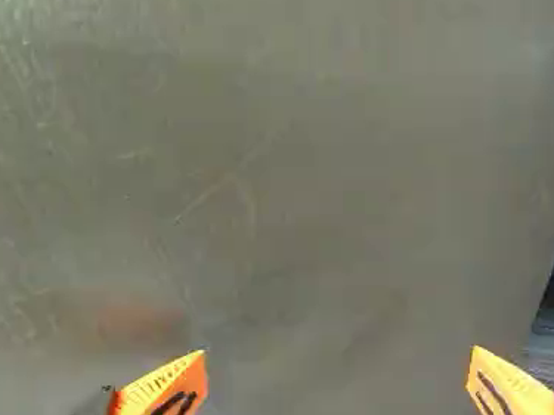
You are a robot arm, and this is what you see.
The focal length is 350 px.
Which of these two is further from the camera: the point at (x=361, y=303), the point at (x=39, y=262)? Reply in plain English.
Comparing how far the point at (x=361, y=303) and the point at (x=39, y=262) are from the camera, the farther is the point at (x=361, y=303).

Is it the point at (x=65, y=300) or the point at (x=401, y=95) that's farther from the camera? Reply in plain English.
Seen from the camera, of the point at (x=65, y=300) and the point at (x=401, y=95) the further one is the point at (x=401, y=95).

At what distance from the camera does the point at (x=318, y=302) appear? Reply in plain English.
As far as I can tell, the point at (x=318, y=302) is 0.224 metres from the camera.

